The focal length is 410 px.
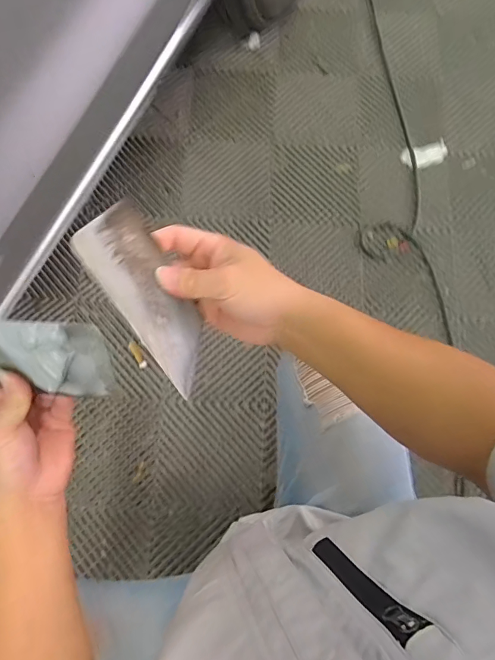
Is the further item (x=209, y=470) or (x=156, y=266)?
(x=209, y=470)

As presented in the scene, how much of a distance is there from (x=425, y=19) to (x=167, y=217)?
2.855 feet

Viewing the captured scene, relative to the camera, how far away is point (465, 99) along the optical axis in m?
0.976

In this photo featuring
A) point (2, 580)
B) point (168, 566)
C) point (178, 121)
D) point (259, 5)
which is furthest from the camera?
point (178, 121)

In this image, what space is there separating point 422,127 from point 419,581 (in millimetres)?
1017

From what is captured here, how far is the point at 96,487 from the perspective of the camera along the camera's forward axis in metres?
0.786

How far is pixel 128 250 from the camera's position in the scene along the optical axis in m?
0.274

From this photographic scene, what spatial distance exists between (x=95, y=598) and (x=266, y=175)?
84.0cm

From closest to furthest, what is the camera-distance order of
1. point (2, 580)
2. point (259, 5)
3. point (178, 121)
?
point (2, 580), point (259, 5), point (178, 121)

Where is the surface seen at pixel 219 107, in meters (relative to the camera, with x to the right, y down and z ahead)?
(-0.066, -0.523, 0.971)

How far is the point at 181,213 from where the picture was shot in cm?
91.9

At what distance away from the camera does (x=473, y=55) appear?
3.315 ft

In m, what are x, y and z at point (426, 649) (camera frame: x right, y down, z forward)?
(0.087, 0.156, 0.202)

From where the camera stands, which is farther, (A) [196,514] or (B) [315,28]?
(B) [315,28]

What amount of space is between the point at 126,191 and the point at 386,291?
0.606 metres

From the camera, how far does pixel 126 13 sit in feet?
1.670

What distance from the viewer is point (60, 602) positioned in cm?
30.3

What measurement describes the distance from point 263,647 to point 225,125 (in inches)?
38.50

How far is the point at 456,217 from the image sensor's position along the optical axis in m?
0.920

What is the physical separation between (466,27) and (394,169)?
432 millimetres

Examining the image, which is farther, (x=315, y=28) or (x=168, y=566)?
(x=315, y=28)

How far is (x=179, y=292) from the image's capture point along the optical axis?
0.299 m

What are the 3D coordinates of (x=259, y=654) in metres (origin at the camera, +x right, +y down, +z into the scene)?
(0.008, 0.202, 0.257)
